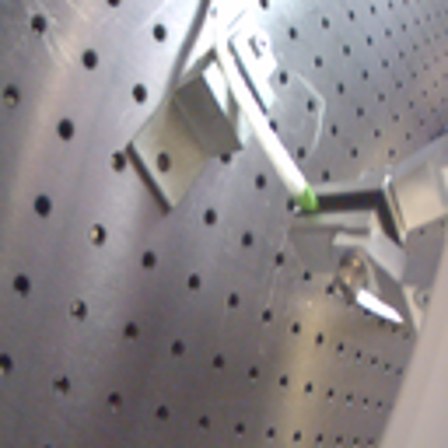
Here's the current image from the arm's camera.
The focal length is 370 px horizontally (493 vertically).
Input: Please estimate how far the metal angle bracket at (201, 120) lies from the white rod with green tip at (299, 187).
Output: 5.5 centimeters.
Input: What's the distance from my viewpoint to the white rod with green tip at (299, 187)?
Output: 12.7 centimeters.
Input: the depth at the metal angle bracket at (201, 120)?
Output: 16.0 centimeters.
